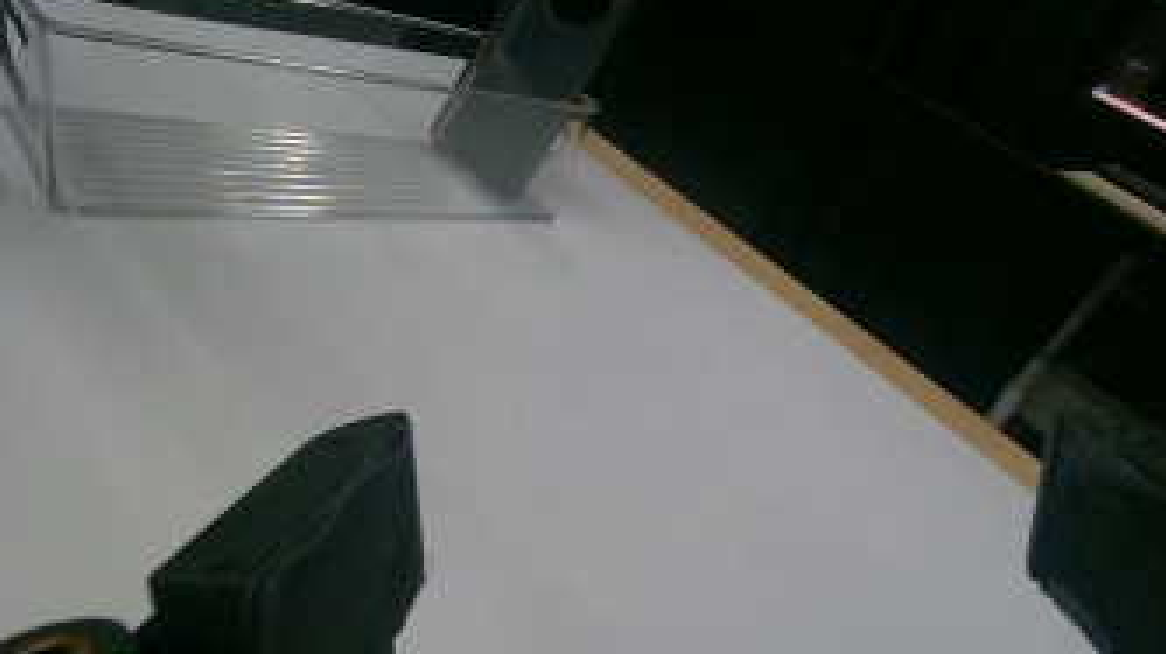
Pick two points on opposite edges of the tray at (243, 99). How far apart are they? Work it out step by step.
Actual size ≈ 25.9 cm
Edges: (14, 97), (588, 103)
Apparent size = sqrt((588 - 14)^2 + (103 - 97)^2) = 574 px
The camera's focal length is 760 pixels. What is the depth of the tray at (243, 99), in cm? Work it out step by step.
Depth = focal length * actual size / apparent size = 760 * 25.9 / 574 = 34.3 cm
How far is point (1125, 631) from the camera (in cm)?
7.7
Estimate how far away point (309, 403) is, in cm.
26.7
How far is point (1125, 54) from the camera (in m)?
1.414
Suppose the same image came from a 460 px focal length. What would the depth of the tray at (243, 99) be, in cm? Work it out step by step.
Depth = focal length * actual size / apparent size = 460 * 25.9 / 574 = 20.8 cm
